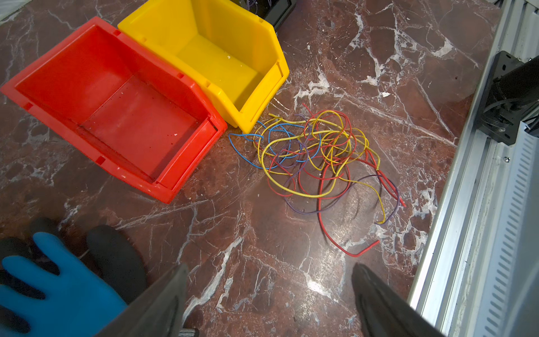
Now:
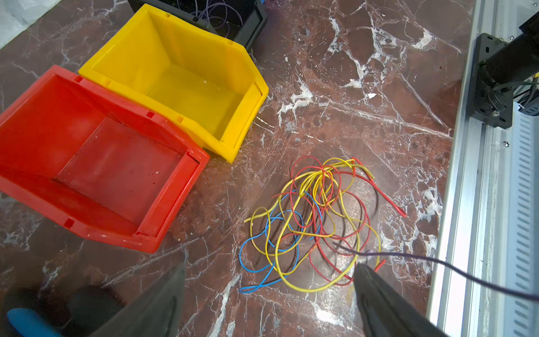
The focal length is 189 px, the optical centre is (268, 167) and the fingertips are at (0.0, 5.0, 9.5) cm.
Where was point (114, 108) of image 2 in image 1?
[145, 66]
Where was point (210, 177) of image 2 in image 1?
[224, 146]
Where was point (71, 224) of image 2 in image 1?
[102, 161]
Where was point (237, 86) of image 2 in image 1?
[259, 66]
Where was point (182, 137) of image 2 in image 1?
[206, 102]
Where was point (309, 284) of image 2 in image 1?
[304, 256]
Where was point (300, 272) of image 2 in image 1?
[297, 245]
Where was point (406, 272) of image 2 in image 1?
[395, 260]
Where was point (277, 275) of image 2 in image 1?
[276, 243]
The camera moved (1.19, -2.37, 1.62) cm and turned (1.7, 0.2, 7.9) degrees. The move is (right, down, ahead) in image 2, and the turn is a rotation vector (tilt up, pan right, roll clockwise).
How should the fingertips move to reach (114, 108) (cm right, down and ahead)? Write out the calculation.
Same point in image 1: (145, 66)
Lens distortion: small
Corrected for the turn = (145, 66) rotated by (-1.7, -0.2, -7.9) degrees = (134, 90)
Disparity in x = 134 - 114 = 20 px
Pixels from centre = 134 - 268 = -134 px
Depth = (focal length · move right - pixels from centre · move ahead) / disparity = (189 · 1.19 - (-134) · 1.62) / 20 = (224.91 - (-217.08)) / 20 = 441.99 / 20 = 22.1 cm
Right of the camera ≈ -18.1 cm
Down from the camera ≈ -6.5 cm
From the fingertips = (right, down, depth) - fingertips = (-18.1, -6.5, 22.1) - (0.0, 5.0, 9.5) = (-18.1, -11.5, 12.6) cm
Between the fingers? no
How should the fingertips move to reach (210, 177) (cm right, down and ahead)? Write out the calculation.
Same point in image 1: (224, 146)
Lens distortion: small, but non-square pixels can throw off triangulation
Depth ≈ 26.2 cm
Right of the camera = (x - centre x) · depth / focal length = (210 - 268) · 26.2 / 189 = -8.0 cm
Down from the camera = (y - centre y) · depth / focal length = (177 - 167) · 26.2 / 189 = 1.4 cm
From the fingertips = (right, down, depth) - fingertips = (-8.0, 1.4, 26.2) - (0.0, 5.0, 9.5) = (-8.0, -3.6, 16.7) cm
Between the fingers? no
